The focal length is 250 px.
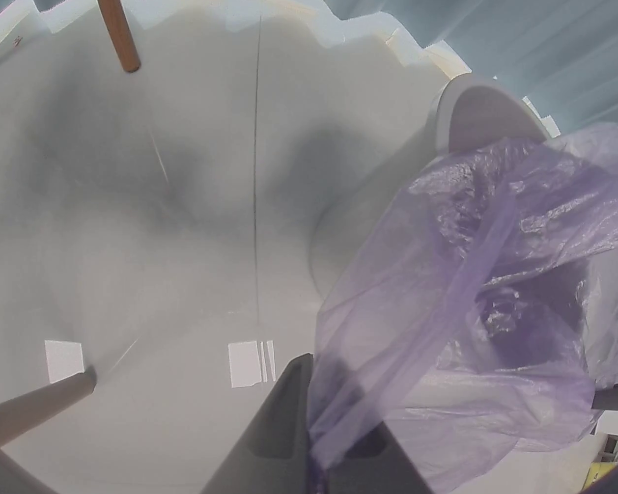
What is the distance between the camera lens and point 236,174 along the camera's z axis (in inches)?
12.01

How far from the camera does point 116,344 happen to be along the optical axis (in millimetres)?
237

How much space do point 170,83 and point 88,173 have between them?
165 millimetres

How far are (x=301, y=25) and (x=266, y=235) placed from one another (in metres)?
0.40

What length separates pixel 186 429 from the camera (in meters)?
0.24

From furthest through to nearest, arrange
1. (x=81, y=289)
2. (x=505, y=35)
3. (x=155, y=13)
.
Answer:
(x=505, y=35), (x=155, y=13), (x=81, y=289)

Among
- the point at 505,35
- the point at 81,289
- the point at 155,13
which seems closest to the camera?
the point at 81,289

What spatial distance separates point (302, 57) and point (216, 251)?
1.129 feet

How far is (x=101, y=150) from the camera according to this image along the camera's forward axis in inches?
9.85

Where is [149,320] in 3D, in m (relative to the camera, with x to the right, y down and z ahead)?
(-0.178, 0.085, 0.254)

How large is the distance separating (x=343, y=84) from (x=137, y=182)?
1.156ft

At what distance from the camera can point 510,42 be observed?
37.2cm

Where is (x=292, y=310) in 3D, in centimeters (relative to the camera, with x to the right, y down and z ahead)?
(-2.0, 7.7, 30.7)

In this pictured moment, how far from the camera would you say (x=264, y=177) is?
0.32m

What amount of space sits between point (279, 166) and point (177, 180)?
13.2 cm

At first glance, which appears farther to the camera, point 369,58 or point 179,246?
point 369,58

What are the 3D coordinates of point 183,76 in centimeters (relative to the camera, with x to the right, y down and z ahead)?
(-18.0, -23.9, 29.3)

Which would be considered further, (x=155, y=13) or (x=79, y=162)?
(x=155, y=13)

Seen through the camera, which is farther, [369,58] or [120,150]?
[369,58]

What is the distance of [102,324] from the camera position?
9.25 inches

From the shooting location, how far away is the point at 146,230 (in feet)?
0.87

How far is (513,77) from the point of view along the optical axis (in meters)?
0.49

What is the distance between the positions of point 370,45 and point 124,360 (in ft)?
2.17
